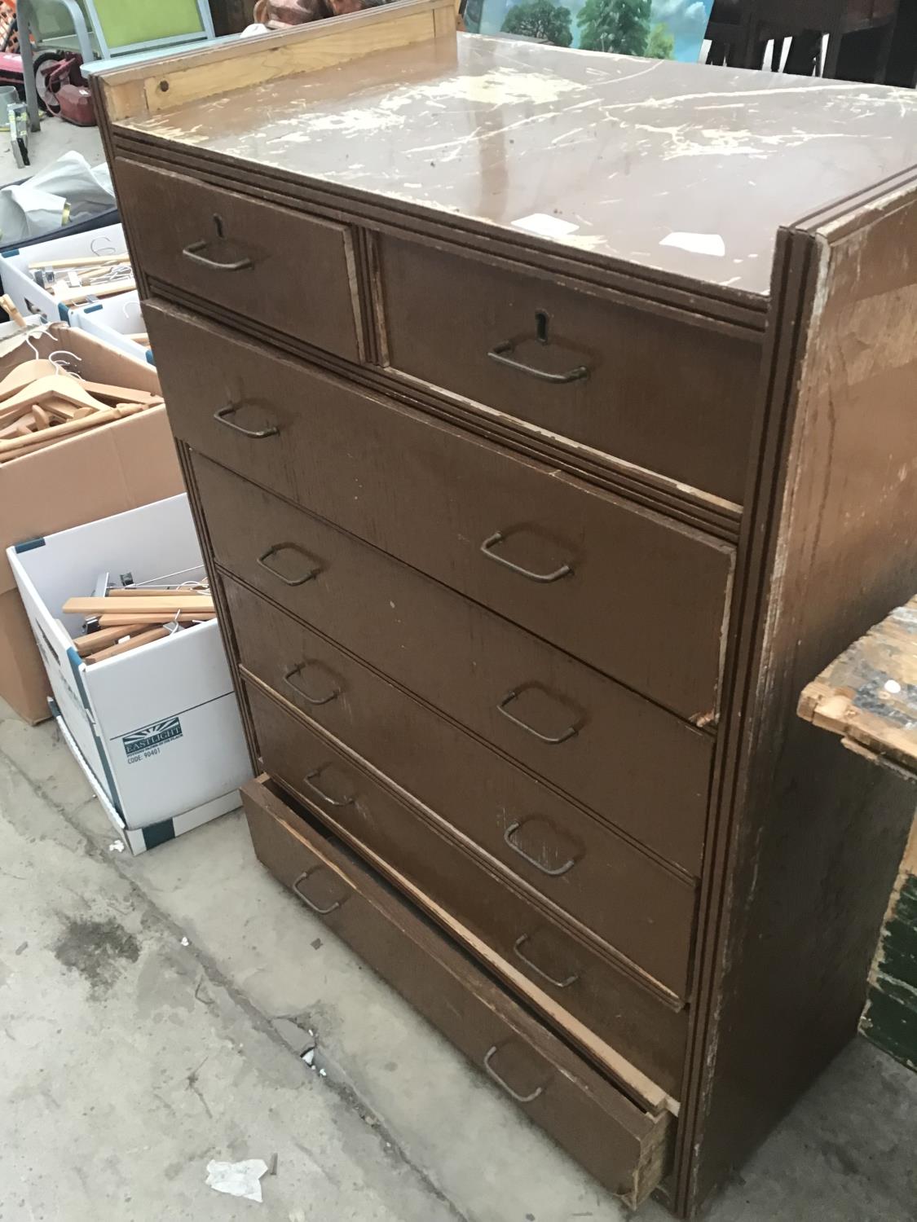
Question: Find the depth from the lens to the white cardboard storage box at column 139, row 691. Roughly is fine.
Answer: 1.93 m

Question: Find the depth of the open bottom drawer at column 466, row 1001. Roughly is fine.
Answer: 1.67 m

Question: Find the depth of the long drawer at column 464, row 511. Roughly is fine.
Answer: 1.37 m

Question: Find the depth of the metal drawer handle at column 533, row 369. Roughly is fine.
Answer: 1.25 m

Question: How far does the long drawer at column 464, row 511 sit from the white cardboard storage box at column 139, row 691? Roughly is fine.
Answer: 0.72 m

